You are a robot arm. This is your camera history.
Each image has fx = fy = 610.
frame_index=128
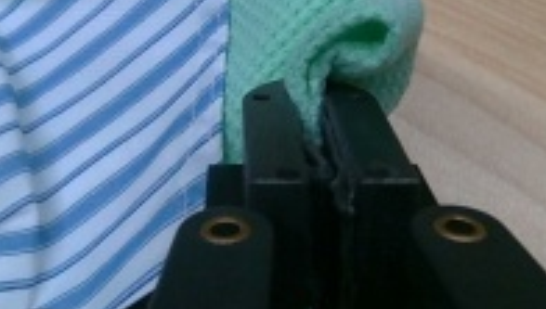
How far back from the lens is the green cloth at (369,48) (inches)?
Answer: 3.7 inches
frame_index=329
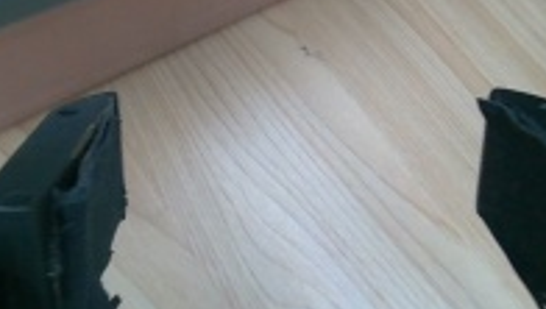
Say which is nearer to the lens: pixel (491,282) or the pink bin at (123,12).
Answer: the pink bin at (123,12)
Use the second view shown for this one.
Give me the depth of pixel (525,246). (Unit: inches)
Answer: 3.5 inches
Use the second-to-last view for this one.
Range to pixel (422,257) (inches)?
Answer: 2.7 inches
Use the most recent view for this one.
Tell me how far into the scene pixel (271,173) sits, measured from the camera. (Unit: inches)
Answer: 9.8 inches
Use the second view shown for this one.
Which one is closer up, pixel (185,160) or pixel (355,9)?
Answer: pixel (185,160)
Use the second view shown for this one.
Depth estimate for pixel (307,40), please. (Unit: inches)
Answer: 11.1 inches
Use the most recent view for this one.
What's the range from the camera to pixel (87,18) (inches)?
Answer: 7.7 inches
